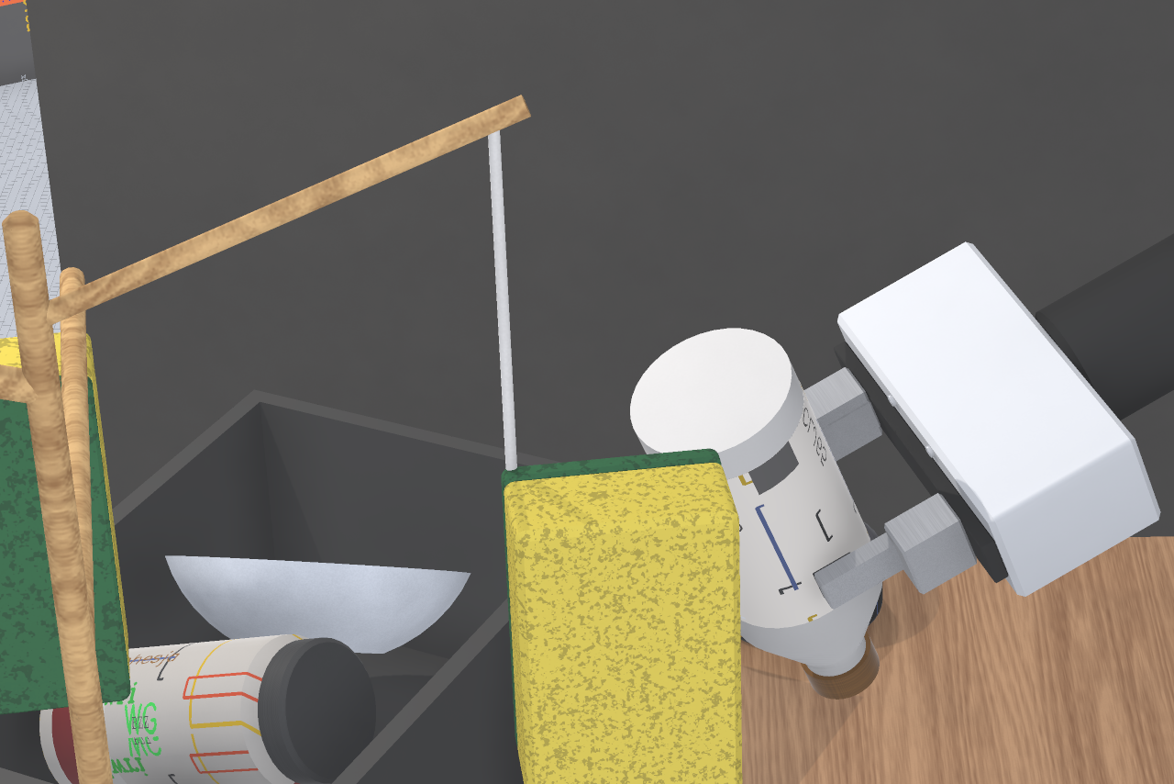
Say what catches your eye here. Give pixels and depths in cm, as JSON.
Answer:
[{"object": "jar", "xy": [230, 714], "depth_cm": 127.2}, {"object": "bottle", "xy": [771, 495], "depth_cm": 118.8}]

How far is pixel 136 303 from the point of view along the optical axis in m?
1.821

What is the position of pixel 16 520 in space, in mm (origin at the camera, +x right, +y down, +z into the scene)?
(-170, 38, 954)

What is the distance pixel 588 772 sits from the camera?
0.812 meters

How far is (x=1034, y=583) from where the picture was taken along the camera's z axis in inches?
47.76

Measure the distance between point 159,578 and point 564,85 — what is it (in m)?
0.445

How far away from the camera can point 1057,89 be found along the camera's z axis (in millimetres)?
1745

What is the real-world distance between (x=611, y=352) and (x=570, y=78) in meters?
0.172

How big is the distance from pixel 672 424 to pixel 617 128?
0.597 metres

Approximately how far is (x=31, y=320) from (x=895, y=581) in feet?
2.762

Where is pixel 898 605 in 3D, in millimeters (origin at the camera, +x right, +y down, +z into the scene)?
(149, 102, 1528)

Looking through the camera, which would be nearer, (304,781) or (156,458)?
(304,781)

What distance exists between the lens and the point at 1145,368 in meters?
1.231

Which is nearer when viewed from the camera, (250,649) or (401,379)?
(250,649)

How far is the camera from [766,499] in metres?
1.189

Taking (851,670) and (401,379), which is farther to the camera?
(401,379)

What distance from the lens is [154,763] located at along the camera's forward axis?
130.3cm

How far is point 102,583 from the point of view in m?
0.969
